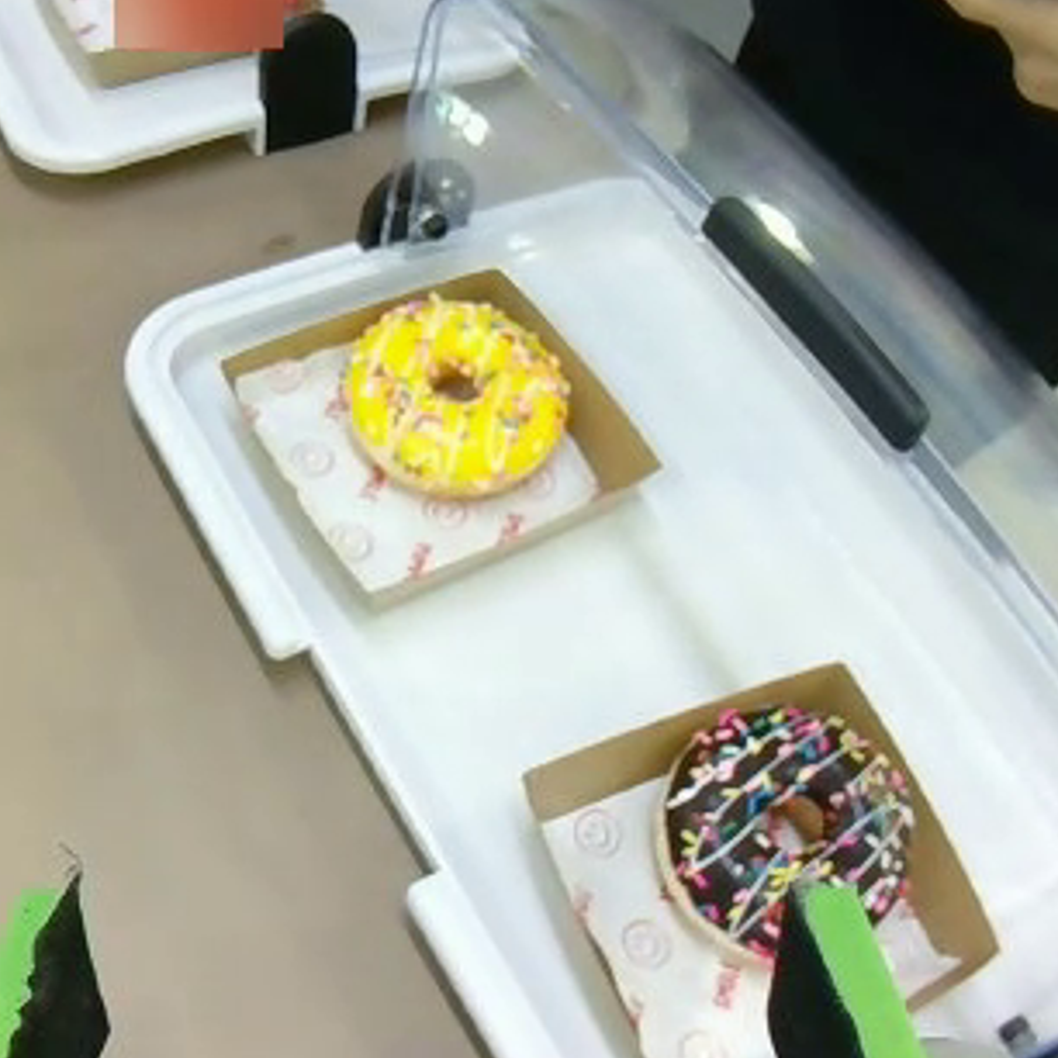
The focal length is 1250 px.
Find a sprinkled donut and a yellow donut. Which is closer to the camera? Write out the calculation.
Sprinkled donut: at (779, 793), depth ≈ 42.5 cm
Yellow donut: at (458, 402), depth ≈ 51.4 cm
Comparison: 42.5 < 51.4
Closer to the camera: sprinkled donut
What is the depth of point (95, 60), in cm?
62.5
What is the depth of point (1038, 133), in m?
0.628
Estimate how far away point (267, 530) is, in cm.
49.7
